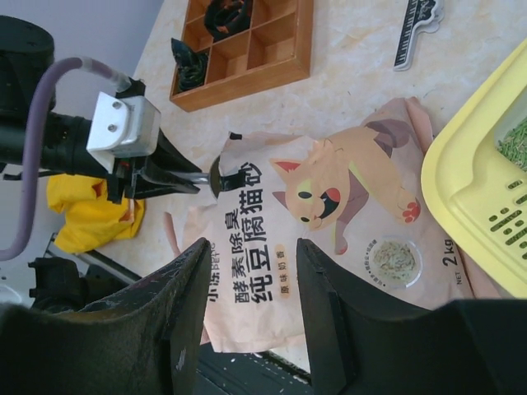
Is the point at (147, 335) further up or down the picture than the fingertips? down
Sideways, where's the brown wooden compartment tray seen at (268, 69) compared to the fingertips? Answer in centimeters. right 1.2
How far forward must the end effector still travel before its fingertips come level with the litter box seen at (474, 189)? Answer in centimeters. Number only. 8.6
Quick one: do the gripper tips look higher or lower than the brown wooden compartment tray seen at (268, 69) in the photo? lower
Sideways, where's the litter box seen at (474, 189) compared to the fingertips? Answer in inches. right 6.7
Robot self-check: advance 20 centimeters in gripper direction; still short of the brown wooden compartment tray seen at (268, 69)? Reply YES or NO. YES
